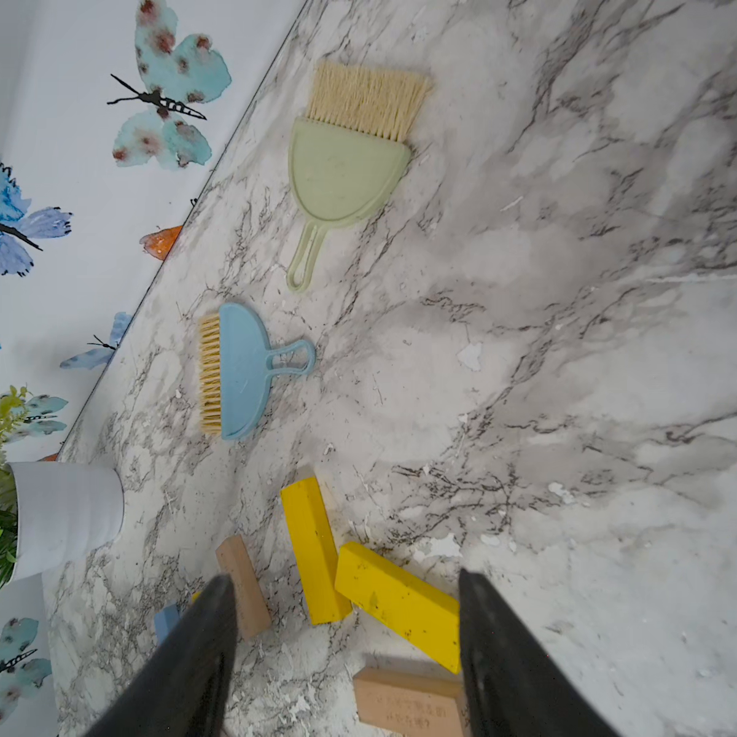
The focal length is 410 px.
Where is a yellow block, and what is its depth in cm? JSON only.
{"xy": [412, 607], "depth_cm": 24.5}
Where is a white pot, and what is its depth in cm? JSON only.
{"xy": [68, 495], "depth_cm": 48.4}
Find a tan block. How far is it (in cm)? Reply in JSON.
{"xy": [231, 551], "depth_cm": 36.2}
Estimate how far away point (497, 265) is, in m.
0.234
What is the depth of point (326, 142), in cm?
31.4
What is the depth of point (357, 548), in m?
0.279
